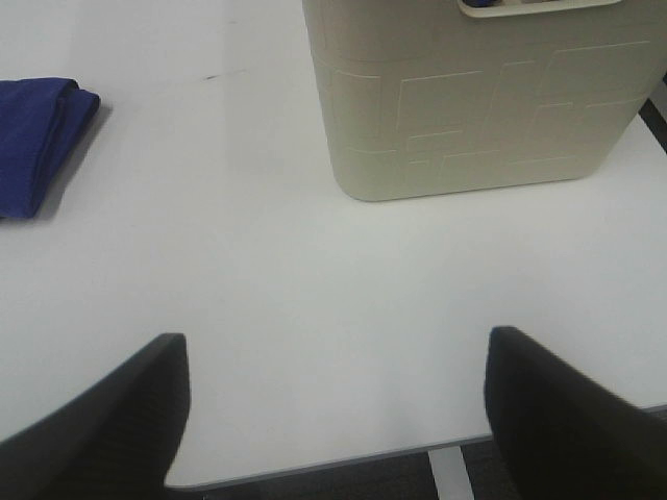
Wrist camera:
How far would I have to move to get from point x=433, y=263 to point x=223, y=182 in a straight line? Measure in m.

That's roughly 0.17m.

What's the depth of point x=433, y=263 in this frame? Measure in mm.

Point x=433, y=263 sits about 345mm away.

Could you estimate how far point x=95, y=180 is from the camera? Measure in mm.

Maybe 403mm.

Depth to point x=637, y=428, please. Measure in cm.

Roughly 8cm.

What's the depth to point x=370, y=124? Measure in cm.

Its depth is about 30cm.

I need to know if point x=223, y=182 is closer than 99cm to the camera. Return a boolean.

true

